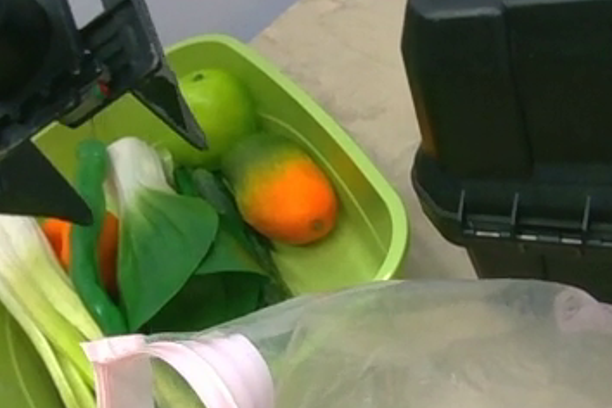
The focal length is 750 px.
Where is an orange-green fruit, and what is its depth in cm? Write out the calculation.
Location: (274, 172)
Edge pixels: (239, 210), (321, 169)
Size in pixels = √((321 - 239)² + (210 - 169)²) = 92 px
Actual size ≈ 6.3 cm
Distance from the camera = focal length · actual size / size in pixels = 750 · 6.3 / 92 = 51.4 cm
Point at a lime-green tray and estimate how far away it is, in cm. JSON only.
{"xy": [360, 253], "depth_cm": 50.8}
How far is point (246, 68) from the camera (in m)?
0.579
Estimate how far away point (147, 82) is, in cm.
37.3
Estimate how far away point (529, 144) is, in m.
0.320
